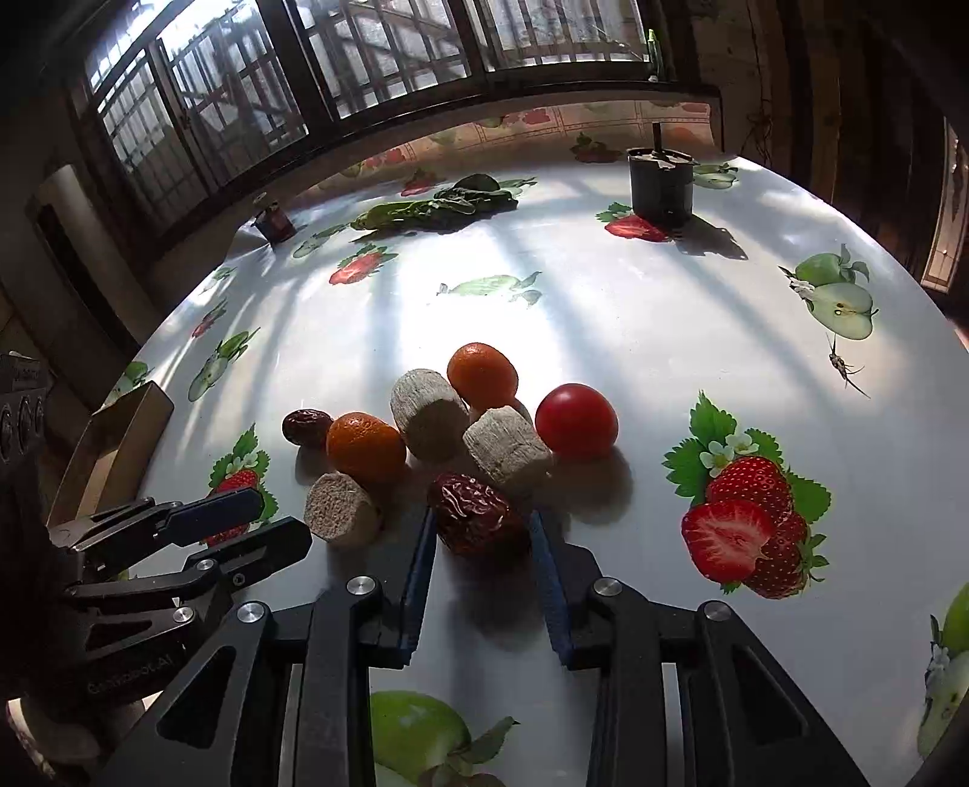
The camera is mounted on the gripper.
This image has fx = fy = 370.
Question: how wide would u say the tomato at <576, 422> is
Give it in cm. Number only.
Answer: 3.2

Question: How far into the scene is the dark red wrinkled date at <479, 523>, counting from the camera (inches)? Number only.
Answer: 4.5

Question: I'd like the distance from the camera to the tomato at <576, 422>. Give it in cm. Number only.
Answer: 13.5

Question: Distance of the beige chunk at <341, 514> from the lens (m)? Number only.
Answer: 0.137

